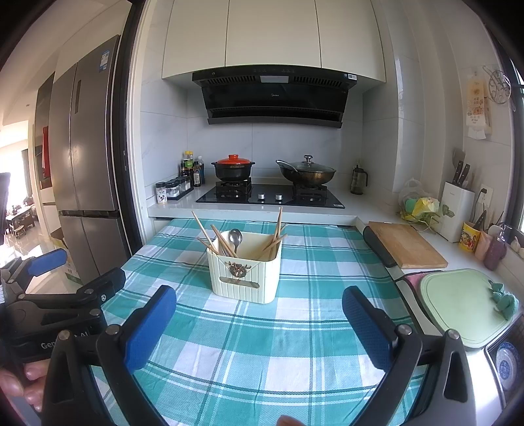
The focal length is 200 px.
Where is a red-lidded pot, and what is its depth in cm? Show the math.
Position in the image: (232, 169)
Endpoints: (215, 167), (251, 167)
Apparent size = 251 - 215 = 36 px
Physical size ≈ 20.2 cm
Depth = focal length · physical size / apparent size = 200 · 20.2 / 36 = 112.2 cm
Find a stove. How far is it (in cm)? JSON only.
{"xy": [228, 193], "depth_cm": 110.6}
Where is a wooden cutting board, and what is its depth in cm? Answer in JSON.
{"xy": [410, 250], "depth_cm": 51.3}
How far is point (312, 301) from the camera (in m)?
0.463
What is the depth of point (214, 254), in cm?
46.4
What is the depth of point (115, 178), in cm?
80.7
